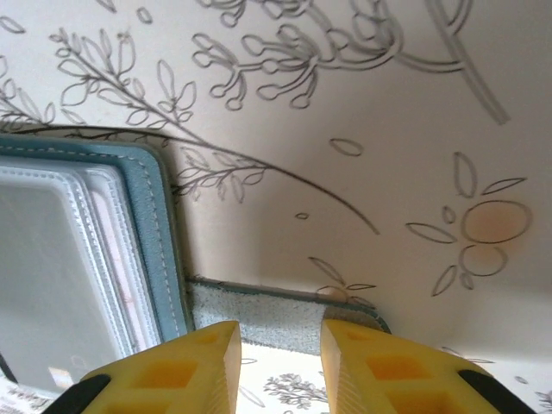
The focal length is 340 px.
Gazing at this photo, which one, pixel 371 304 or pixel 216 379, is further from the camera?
pixel 371 304

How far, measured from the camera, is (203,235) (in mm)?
89

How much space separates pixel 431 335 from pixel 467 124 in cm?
5.7

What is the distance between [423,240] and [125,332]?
0.093 metres

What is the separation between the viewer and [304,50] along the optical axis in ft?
0.207

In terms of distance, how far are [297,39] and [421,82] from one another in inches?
0.95

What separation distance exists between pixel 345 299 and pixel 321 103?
0.051 m

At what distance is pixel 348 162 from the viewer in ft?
0.235

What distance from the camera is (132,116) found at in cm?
7.7

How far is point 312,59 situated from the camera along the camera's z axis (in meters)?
0.063

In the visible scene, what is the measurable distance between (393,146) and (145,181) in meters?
0.057

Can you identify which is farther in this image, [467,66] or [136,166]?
[136,166]

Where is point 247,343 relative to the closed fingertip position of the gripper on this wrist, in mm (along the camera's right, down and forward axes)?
(-11, 8, 13)

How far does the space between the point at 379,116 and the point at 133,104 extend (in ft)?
0.177

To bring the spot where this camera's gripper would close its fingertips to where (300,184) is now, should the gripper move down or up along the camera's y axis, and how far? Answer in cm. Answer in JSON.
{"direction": "up", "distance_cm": 4.1}

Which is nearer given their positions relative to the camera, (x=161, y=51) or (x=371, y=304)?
(x=161, y=51)

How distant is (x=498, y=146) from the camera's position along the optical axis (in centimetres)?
6.4

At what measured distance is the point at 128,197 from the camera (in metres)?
0.083

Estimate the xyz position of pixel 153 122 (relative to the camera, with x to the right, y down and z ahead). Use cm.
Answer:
(-2.8, -1.9, 7.7)

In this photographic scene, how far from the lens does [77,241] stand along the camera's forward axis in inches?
3.57

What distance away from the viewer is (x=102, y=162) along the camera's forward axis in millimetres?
81

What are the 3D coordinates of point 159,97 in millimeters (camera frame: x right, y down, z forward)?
(-26, -24, 73)

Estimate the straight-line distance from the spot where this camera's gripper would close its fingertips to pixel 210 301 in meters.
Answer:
0.024

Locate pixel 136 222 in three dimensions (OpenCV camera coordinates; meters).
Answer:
(-0.036, 0.004, 0.086)

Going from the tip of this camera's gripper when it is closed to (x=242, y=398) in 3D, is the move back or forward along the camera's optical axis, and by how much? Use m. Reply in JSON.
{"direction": "forward", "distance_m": 0.029}
